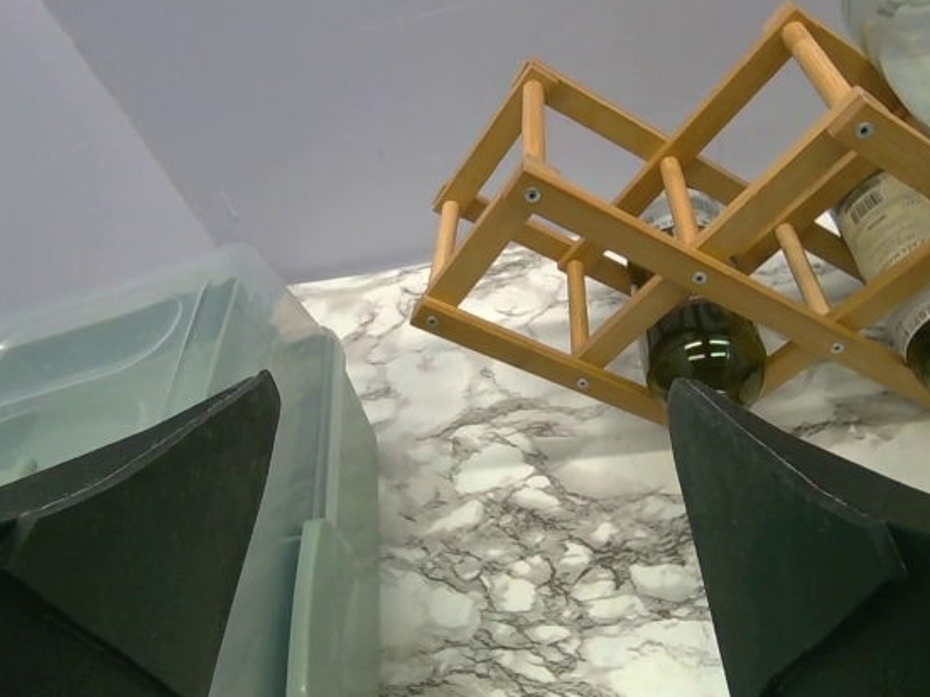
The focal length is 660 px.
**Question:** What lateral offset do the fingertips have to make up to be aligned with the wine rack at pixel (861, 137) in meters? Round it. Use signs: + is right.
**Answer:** 0.17

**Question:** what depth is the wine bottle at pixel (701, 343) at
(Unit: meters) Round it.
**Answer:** 0.39

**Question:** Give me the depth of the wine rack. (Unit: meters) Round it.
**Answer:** 0.29

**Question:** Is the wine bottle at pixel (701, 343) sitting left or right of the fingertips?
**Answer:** right

